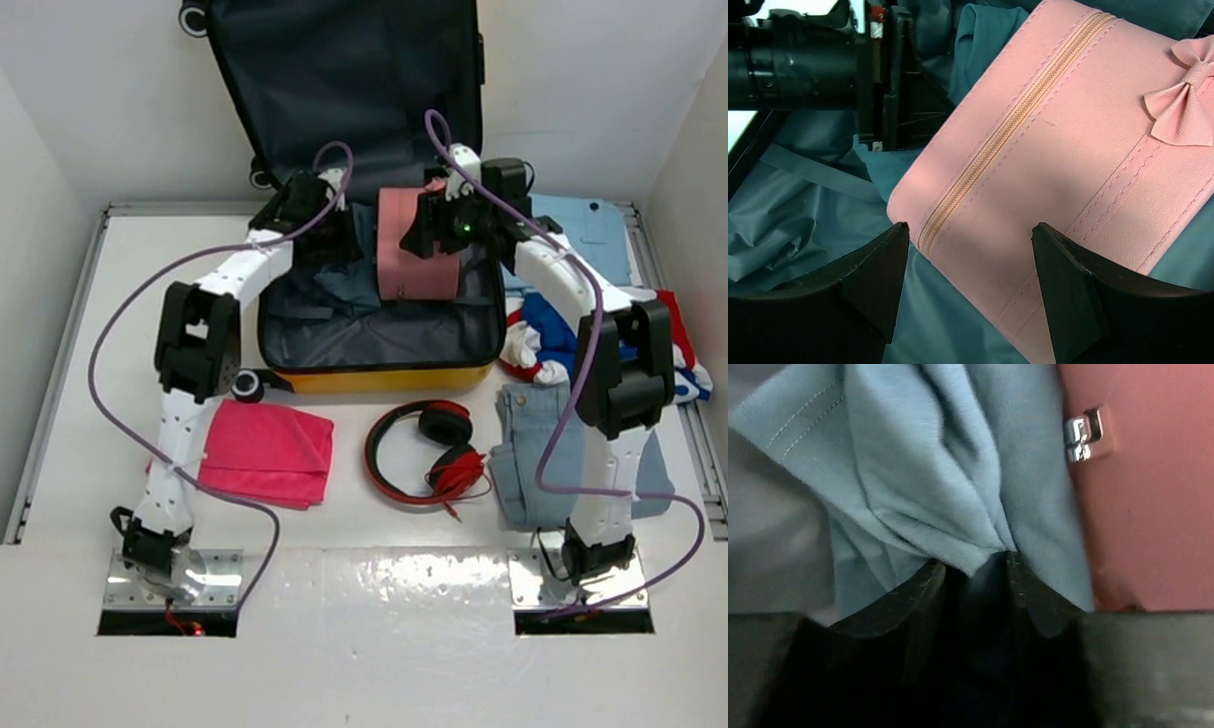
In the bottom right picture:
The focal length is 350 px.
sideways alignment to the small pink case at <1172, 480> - 0.06 m right.
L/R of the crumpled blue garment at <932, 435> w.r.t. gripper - Left.
